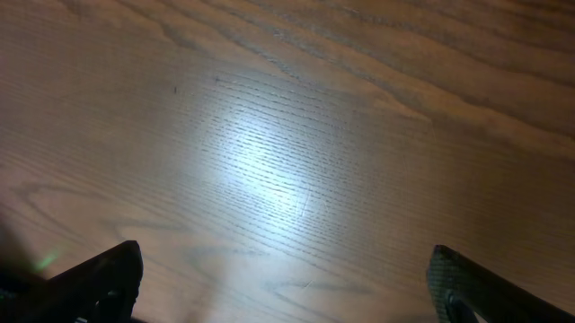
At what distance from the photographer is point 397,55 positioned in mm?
194

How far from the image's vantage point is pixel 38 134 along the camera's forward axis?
0.288m

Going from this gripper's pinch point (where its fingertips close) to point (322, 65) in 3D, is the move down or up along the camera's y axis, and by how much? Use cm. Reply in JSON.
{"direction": "up", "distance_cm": 10.2}

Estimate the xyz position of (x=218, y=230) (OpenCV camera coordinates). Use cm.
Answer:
(-6.7, 7.1, 29.7)

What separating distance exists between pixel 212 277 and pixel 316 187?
0.577ft

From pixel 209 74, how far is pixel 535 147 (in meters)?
0.242

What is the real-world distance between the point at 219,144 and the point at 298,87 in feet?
0.279

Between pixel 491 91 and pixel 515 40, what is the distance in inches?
1.26

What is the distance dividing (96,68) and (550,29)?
1.065 feet

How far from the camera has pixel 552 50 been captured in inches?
6.95

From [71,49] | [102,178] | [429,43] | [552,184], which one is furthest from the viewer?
[102,178]

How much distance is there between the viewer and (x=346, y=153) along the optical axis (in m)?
0.233

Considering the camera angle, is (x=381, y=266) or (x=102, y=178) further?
(x=102, y=178)

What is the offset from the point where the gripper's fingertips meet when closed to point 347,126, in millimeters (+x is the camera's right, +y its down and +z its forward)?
(48, -60, 128)

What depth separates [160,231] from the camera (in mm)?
315

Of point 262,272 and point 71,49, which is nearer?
point 71,49

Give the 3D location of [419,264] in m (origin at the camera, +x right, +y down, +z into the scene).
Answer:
(0.123, 0.096, 0.266)

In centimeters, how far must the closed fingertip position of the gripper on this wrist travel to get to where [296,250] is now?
20.1

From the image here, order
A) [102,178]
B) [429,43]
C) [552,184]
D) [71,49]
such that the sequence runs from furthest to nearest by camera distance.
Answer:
[102,178] → [71,49] → [552,184] → [429,43]

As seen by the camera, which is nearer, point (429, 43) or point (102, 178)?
point (429, 43)

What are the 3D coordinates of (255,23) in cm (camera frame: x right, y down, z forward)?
(-2.0, -9.6, 20.3)

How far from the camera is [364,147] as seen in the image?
227 millimetres

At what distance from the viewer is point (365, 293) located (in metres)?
0.295

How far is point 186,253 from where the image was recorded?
1.056 ft

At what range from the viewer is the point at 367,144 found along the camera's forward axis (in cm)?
22.6

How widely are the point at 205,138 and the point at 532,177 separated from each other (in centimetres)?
25.6

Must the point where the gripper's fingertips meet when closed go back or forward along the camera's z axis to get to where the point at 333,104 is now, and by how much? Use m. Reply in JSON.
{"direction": "forward", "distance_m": 0.123}
